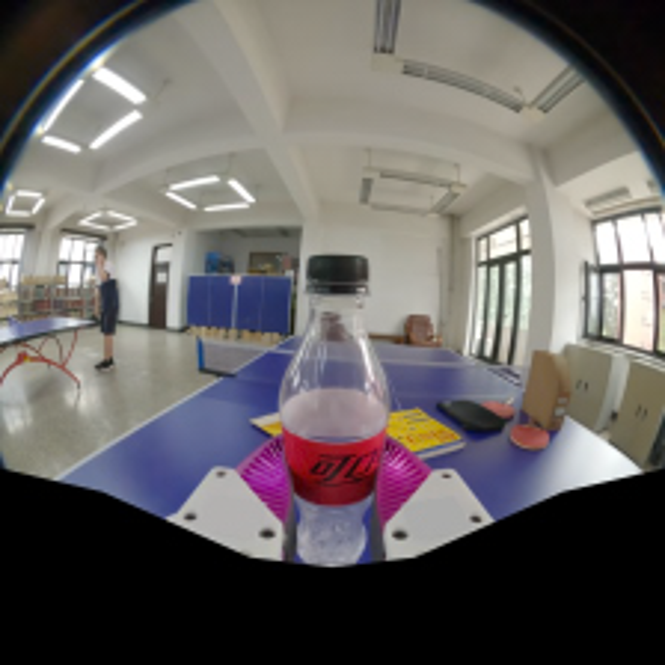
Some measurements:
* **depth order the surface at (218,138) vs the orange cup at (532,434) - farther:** the surface at (218,138)
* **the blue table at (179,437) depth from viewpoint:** 55 centimetres
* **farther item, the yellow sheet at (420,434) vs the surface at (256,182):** the surface at (256,182)
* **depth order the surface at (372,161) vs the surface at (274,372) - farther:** the surface at (372,161)
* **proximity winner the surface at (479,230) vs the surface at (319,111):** the surface at (319,111)
